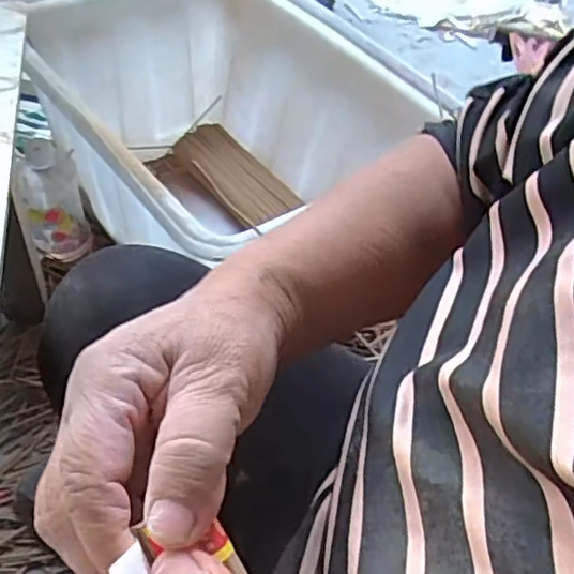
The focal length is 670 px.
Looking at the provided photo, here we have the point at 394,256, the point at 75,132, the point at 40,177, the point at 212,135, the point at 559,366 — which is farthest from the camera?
the point at 212,135

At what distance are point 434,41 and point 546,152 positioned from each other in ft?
4.557

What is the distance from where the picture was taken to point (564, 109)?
0.277 meters

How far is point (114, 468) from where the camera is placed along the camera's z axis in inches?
7.60

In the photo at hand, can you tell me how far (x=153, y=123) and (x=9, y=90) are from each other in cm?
54.1

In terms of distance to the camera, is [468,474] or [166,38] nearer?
[468,474]

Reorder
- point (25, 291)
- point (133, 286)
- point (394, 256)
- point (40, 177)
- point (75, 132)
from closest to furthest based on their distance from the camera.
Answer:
point (394, 256) → point (133, 286) → point (75, 132) → point (25, 291) → point (40, 177)

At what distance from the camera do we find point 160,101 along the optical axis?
109.7cm

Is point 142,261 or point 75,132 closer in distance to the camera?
point 142,261

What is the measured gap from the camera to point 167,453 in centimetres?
19.2

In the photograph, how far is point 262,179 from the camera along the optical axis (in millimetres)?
1075

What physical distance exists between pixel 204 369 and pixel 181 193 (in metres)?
0.955

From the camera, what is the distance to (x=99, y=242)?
1.070m

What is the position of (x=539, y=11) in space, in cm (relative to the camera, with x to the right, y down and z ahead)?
(60.3, -66.6, 170.0)

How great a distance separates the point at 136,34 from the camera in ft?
3.290

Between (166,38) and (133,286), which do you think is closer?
(133,286)

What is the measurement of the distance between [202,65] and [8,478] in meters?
0.687

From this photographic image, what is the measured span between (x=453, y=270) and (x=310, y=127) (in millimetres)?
712

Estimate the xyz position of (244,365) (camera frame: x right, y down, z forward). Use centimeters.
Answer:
(-1.4, 2.6, 22.1)

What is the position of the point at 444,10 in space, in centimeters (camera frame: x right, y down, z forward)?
(36.5, -65.0, 163.1)

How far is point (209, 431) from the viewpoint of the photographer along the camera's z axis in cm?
19.5

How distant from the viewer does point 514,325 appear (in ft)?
0.660

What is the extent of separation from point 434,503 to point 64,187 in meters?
0.918
